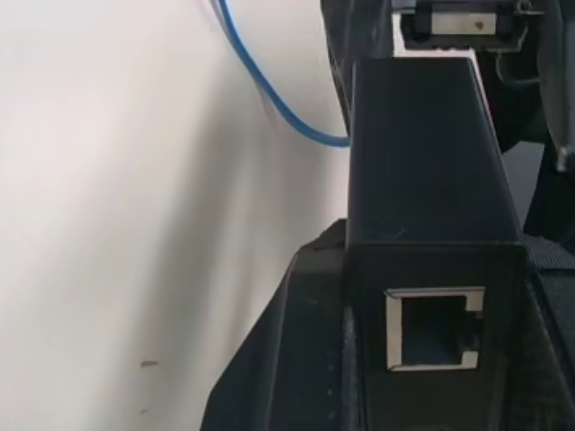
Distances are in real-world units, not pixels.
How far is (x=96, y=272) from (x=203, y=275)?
1.57 inches

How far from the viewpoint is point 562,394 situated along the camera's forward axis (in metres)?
0.061

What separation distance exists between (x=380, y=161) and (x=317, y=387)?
0.104ft

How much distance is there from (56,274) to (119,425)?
0.210ft

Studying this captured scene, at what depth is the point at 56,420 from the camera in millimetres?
201

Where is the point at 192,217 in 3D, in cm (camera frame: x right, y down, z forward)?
(-4.0, 0.0, 28.3)

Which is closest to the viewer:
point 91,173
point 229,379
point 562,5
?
point 229,379

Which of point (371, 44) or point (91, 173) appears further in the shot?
point (91, 173)

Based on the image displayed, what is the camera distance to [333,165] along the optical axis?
1.121ft

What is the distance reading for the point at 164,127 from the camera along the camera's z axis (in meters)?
0.323

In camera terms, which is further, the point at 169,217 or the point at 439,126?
the point at 169,217

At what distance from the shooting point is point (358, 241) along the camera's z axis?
0.237ft

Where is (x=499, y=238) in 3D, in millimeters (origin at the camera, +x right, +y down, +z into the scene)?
(24, 3, 70)

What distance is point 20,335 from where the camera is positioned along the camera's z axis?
0.720ft

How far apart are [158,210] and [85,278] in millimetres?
48

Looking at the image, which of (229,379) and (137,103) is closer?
(229,379)

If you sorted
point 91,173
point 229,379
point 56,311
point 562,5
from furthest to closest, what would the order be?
1. point 91,173
2. point 56,311
3. point 562,5
4. point 229,379

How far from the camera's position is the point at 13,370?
0.210 meters

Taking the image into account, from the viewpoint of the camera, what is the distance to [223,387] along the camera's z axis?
6.7 cm

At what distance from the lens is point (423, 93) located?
0.098 metres

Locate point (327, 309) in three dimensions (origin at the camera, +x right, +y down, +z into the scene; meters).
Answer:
(0.005, 0.011, 0.073)

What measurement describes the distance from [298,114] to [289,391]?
1.028 feet

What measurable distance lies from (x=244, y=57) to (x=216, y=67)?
24 mm
